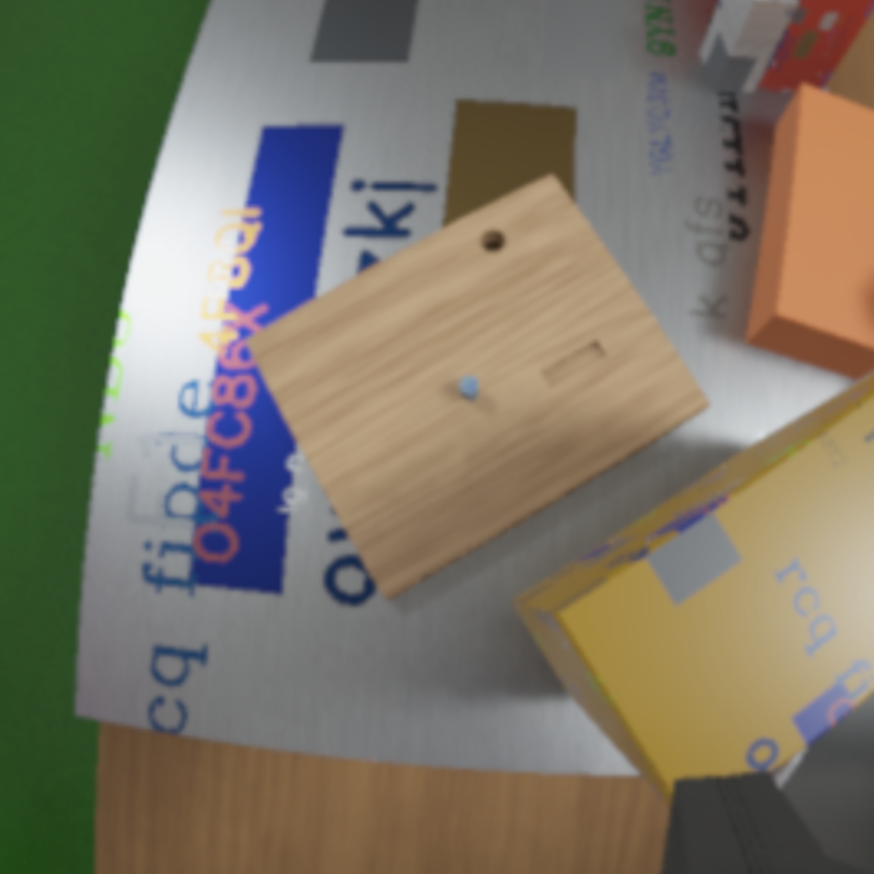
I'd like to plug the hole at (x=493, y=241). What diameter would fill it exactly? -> 0.4 inches.
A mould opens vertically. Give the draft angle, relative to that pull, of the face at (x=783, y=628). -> 90 deg.
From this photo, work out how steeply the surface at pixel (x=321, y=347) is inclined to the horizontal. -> 0 deg.
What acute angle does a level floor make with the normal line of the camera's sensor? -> 78 deg.
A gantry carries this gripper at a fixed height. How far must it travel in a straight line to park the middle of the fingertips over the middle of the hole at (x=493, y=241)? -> 6.3 inches.
